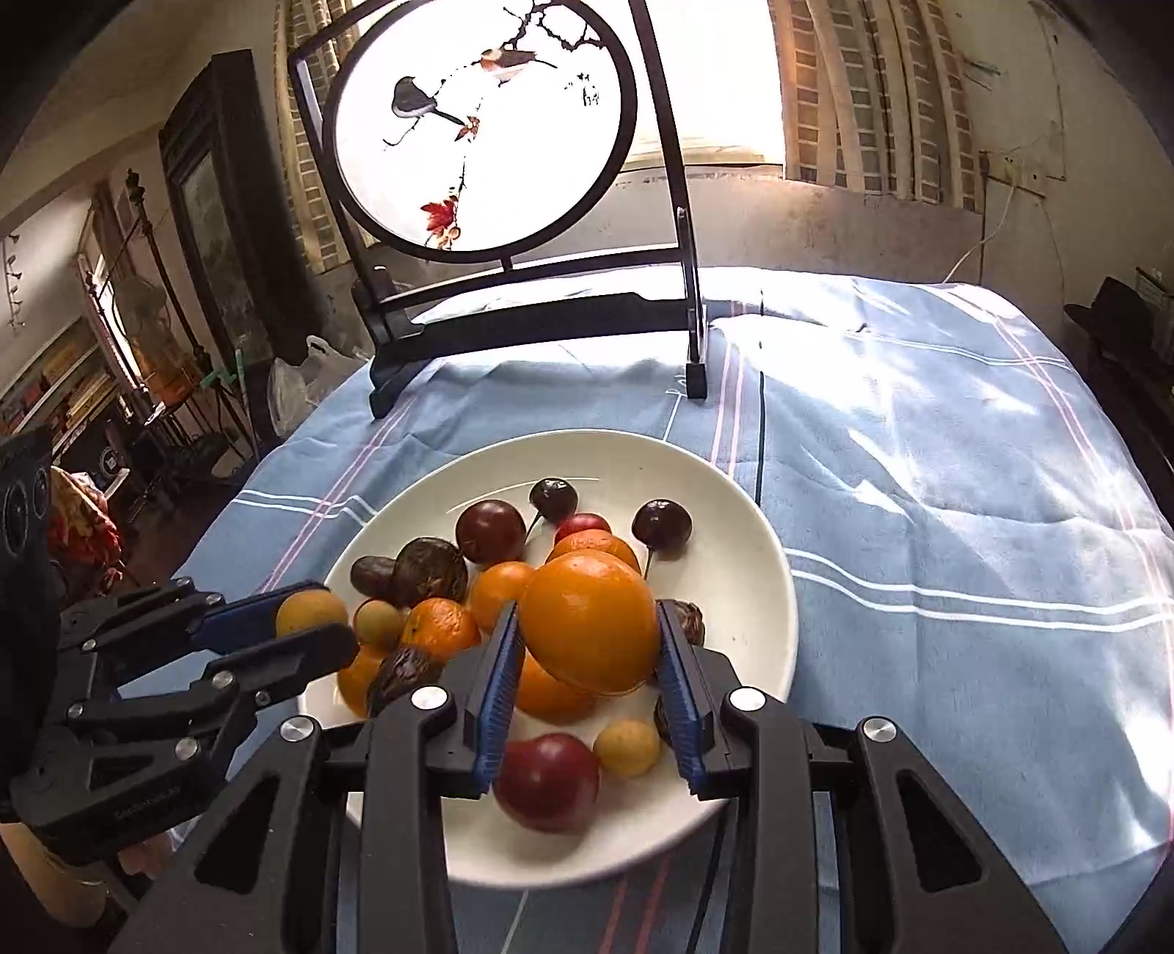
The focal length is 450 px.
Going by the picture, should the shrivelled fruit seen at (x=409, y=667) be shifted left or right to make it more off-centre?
left
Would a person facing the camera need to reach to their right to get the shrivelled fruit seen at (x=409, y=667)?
yes
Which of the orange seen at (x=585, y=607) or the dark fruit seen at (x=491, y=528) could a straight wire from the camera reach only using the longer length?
the dark fruit
